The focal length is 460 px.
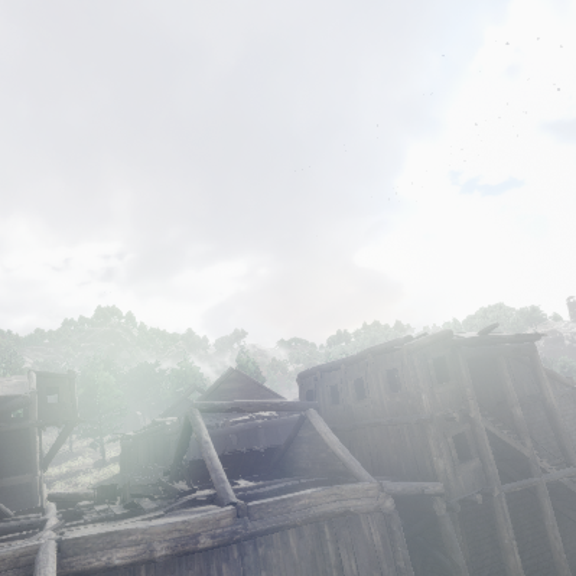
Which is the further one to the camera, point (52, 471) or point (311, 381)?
point (52, 471)

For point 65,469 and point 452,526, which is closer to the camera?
point 452,526

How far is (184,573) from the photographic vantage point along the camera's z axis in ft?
37.7

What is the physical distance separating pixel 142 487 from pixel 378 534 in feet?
24.6

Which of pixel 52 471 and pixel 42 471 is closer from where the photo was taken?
pixel 42 471

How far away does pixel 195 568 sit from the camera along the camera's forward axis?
11.6 meters

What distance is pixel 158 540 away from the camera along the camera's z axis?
11501 mm

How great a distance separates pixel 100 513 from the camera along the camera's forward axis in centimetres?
1395

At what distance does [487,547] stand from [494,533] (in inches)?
27.9

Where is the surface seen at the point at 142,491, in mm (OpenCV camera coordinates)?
(-4667, 6585, 14592)

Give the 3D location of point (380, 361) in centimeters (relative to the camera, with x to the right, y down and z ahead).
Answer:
(374, 311, 1889)

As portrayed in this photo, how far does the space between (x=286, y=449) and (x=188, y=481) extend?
5720mm

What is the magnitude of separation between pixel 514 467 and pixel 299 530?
12.2m

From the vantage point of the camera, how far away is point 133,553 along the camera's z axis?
36.4 ft

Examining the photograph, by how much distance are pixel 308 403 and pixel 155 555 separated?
8.99 metres

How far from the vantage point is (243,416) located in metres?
30.9

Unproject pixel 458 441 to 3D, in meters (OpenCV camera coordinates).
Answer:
(6.63, 6.07, 18.14)

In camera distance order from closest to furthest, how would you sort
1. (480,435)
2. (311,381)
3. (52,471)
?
(480,435)
(311,381)
(52,471)

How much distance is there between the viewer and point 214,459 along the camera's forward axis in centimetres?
1466

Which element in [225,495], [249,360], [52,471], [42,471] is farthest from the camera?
[249,360]

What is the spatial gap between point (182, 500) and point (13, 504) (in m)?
16.9

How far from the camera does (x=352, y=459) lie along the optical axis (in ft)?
51.7

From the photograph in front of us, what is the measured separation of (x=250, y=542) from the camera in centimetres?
1229
